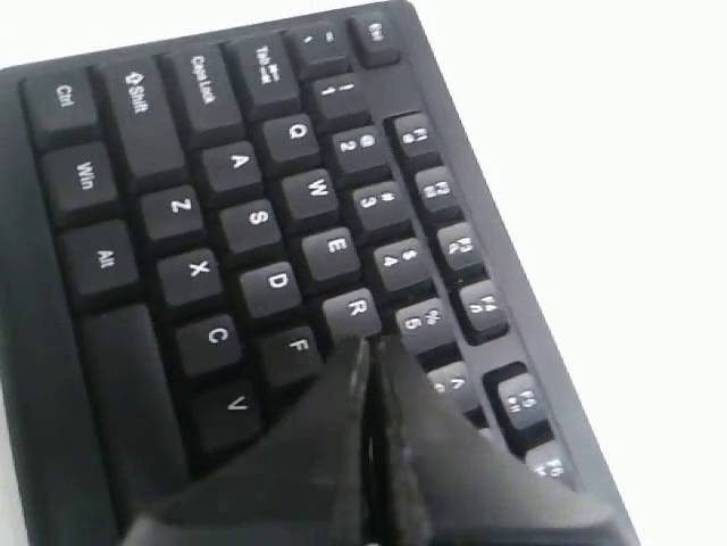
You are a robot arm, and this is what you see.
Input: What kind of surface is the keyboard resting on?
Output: A plain white surface.
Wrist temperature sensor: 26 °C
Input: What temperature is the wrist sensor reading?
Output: The wrist sensor is reading 26 °C.
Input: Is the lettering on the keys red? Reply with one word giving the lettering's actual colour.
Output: White.
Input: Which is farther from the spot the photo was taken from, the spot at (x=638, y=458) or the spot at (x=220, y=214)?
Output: spot at (x=638, y=458)
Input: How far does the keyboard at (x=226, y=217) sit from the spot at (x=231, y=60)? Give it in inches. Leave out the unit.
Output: 2.0
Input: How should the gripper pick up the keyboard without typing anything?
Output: Grip it by the outer frame at its edge, keeping the jaws off the keys.
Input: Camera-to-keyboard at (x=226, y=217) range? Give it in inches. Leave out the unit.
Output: 6.1
